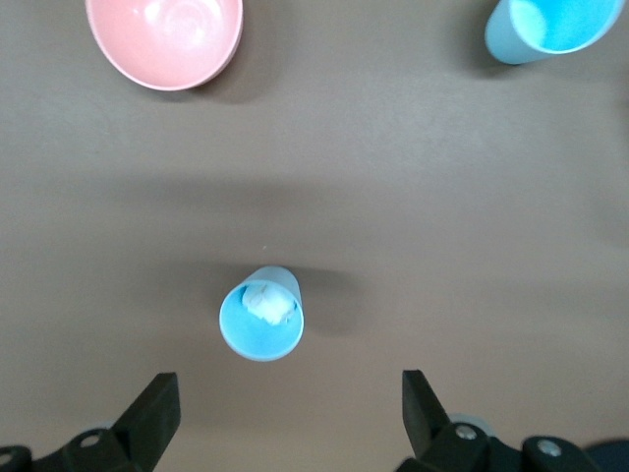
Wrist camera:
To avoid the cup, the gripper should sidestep left.
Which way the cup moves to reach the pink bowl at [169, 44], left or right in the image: left.
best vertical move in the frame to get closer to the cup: up
